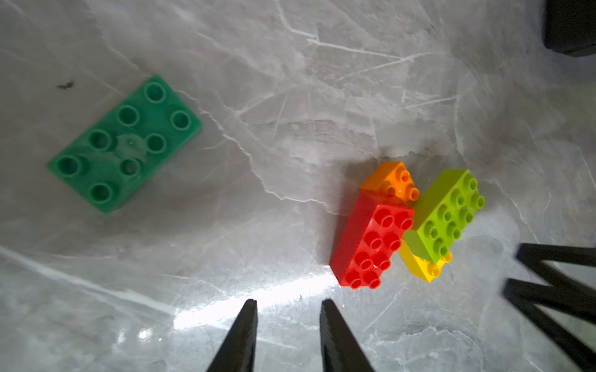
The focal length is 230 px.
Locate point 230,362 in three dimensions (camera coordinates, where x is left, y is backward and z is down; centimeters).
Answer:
(1.9, -6.4, 4.6)

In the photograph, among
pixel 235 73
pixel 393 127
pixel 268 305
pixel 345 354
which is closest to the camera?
pixel 345 354

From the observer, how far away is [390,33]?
0.189 meters

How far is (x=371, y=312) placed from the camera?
0.662 ft

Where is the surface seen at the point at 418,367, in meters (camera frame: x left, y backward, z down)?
(-0.116, -0.230, 0.164)

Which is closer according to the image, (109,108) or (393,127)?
(109,108)

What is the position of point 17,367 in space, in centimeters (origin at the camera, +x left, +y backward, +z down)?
(14.4, -11.2, 8.7)

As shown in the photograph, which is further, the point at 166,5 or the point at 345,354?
the point at 166,5

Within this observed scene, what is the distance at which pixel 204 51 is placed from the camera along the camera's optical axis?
0.136m

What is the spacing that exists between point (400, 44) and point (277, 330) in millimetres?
232

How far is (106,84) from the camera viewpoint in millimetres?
119

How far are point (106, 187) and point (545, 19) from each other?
43.9 cm

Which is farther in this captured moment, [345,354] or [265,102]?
[265,102]

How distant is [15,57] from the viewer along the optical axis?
104mm

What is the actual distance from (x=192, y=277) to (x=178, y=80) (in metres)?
0.113

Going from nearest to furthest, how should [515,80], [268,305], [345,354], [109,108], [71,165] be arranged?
[345,354] → [71,165] → [109,108] → [268,305] → [515,80]

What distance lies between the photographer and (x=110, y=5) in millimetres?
117

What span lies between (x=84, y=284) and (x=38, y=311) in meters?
0.022

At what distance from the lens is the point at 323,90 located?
16.9 cm

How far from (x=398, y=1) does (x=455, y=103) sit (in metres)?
0.101

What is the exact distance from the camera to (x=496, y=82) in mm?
245

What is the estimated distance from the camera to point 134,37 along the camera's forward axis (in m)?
0.122

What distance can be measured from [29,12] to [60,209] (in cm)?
9.1
